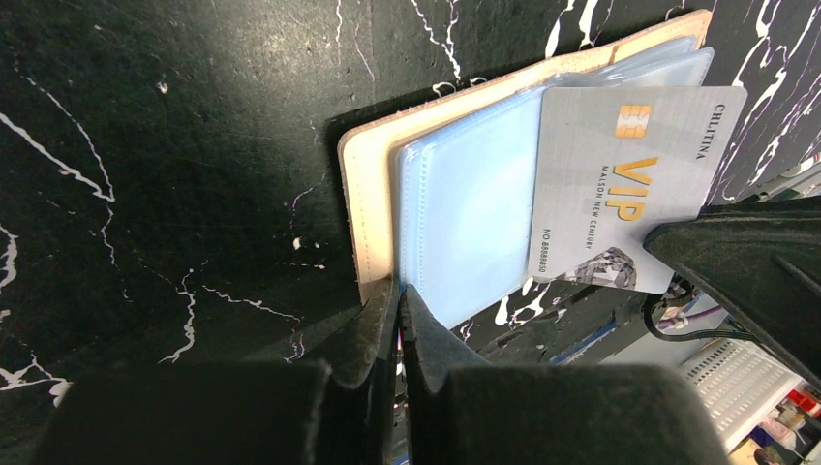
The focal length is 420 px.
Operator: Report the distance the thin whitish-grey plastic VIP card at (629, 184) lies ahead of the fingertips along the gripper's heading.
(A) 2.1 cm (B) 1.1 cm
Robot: (A) 2.1 cm
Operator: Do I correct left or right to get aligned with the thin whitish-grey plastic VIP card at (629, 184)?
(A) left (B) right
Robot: (B) right
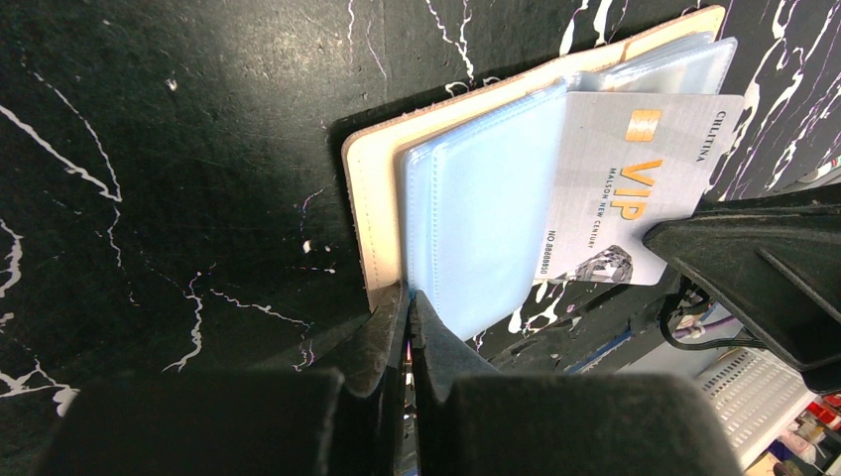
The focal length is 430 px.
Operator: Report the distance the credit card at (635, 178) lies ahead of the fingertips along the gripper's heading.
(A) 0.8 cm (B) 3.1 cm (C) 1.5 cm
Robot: (B) 3.1 cm
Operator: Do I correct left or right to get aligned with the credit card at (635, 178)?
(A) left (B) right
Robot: (B) right
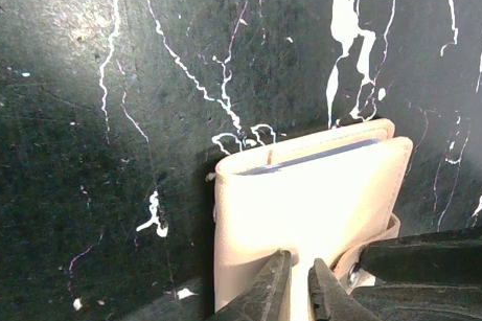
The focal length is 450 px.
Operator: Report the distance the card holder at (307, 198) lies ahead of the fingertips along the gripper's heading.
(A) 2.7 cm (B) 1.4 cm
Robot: (B) 1.4 cm
